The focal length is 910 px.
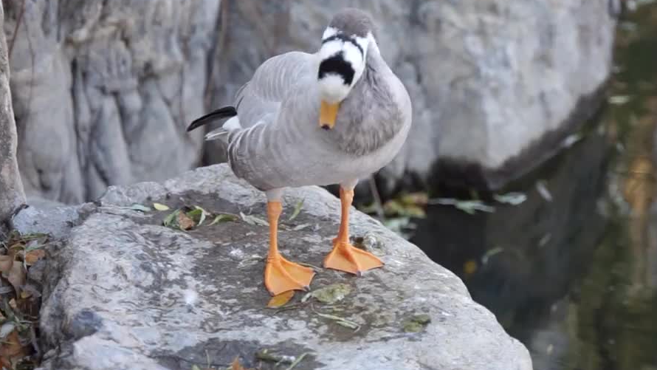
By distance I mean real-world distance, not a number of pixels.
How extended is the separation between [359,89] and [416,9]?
383 centimetres

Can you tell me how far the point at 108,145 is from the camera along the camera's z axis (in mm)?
5497

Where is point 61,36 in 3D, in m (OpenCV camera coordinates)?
(-1.47, -0.82, 5.04)

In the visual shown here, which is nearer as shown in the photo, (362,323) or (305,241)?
(362,323)

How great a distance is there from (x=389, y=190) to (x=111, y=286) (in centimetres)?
378

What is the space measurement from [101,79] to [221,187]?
6.09ft

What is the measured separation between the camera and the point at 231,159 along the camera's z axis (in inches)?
129

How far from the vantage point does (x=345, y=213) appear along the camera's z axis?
3.39 metres

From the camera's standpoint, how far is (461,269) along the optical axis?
5.90 m

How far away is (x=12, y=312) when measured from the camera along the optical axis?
3.08 meters

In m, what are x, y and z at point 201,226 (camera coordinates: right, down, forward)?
(-0.49, 0.16, 3.54)

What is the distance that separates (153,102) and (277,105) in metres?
2.76

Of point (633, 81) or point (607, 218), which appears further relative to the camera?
point (633, 81)

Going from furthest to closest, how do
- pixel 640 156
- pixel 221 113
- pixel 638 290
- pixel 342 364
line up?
pixel 640 156, pixel 638 290, pixel 221 113, pixel 342 364

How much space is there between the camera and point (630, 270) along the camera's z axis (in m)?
5.73

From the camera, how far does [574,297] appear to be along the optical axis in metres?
5.60

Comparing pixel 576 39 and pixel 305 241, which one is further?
pixel 576 39

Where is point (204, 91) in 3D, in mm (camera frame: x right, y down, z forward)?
(-828, -620, 6068)

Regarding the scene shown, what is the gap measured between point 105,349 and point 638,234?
173 inches

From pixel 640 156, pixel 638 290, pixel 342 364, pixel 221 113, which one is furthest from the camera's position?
pixel 640 156

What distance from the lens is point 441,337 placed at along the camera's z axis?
9.59ft

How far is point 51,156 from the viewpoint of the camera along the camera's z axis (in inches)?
197

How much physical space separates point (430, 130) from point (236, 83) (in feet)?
4.77
